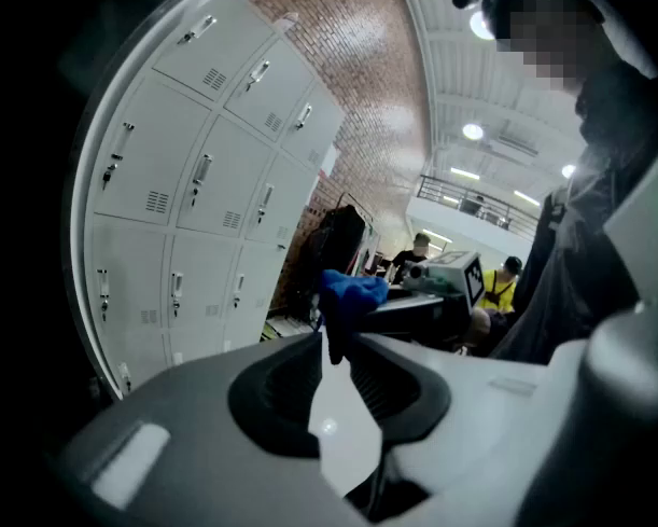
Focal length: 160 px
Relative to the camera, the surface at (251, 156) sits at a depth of 20.0 inches.
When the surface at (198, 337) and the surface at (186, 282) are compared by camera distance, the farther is the surface at (198, 337).
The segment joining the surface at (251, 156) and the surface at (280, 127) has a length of 7.0 inches.
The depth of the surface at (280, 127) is 20.6 inches.
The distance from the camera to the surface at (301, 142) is 24.7 inches.
